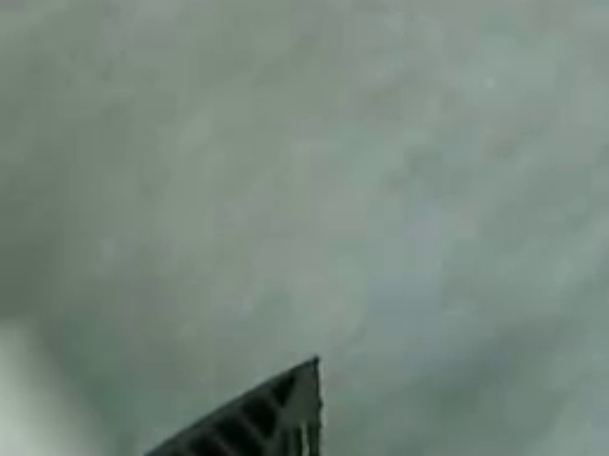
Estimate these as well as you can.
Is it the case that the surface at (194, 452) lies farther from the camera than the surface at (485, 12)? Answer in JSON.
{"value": false}

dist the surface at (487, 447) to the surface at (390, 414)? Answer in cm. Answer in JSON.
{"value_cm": 1.8}

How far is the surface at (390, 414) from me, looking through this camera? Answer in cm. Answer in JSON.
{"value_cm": 18.3}

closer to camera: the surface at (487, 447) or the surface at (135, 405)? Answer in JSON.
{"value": "surface at (487, 447)"}

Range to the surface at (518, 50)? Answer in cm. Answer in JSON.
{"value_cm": 17.4}

